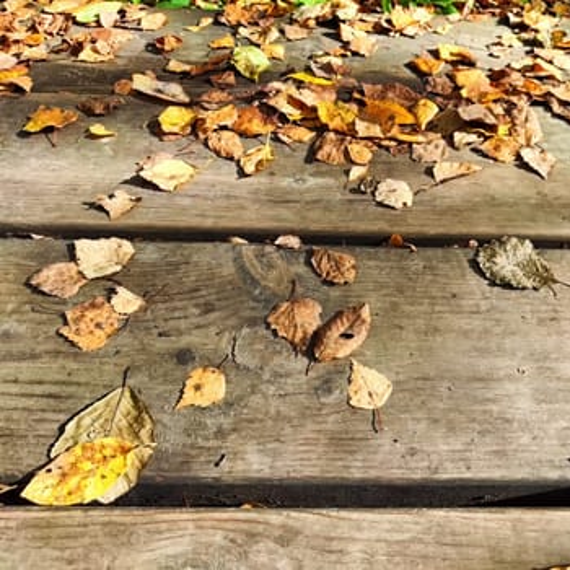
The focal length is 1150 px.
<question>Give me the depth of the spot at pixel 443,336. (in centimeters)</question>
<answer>Somewhere near 69.9 cm.</answer>
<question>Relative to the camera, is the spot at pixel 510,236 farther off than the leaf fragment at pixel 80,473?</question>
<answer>yes</answer>
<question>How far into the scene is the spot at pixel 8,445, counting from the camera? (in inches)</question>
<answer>About 24.8 in from the camera.</answer>
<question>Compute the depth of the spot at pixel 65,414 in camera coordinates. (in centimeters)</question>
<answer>64.5 cm, roughly.</answer>
